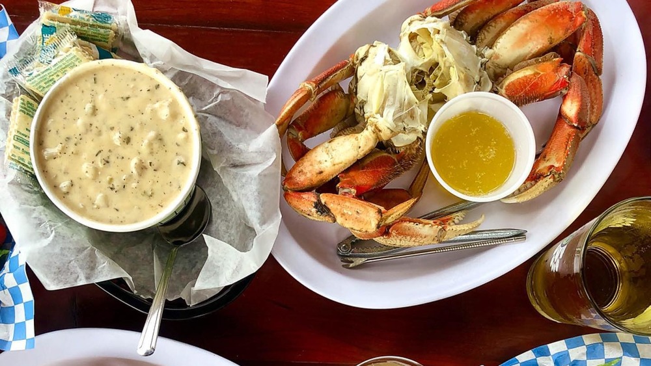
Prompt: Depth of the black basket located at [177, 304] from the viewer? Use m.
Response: 0.665 meters

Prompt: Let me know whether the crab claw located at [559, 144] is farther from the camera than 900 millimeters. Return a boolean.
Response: false

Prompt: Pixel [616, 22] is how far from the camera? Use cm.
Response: 67.3 centimeters

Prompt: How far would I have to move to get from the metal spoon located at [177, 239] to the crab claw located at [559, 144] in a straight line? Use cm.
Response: 29.7 centimeters

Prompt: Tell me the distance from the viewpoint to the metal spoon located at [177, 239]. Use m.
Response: 0.644 meters

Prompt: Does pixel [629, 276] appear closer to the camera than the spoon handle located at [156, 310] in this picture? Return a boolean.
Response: false

